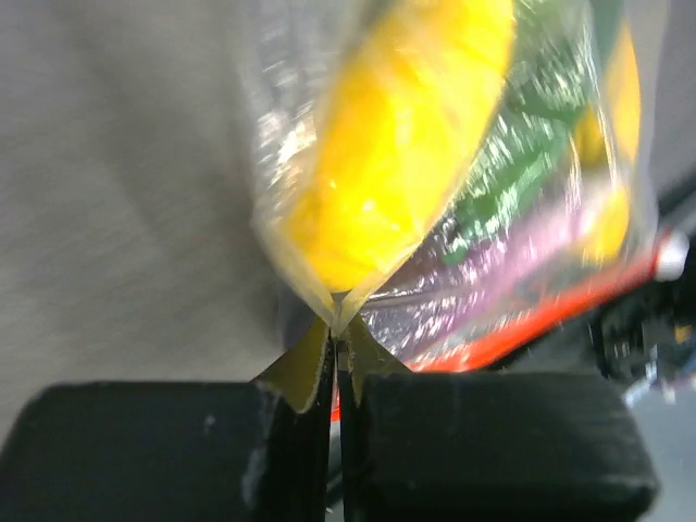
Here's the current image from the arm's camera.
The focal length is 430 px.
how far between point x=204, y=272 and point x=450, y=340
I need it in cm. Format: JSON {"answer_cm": 12}
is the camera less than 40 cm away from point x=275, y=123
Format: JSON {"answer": true}
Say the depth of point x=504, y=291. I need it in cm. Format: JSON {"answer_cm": 21}
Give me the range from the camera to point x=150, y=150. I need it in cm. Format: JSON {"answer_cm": 15}
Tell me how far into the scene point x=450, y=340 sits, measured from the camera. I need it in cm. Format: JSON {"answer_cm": 20}
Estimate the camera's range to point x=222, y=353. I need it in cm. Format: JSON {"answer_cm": 18}
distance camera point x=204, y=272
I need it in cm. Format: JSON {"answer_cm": 17}
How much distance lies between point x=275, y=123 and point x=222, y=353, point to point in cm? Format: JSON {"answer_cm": 10}
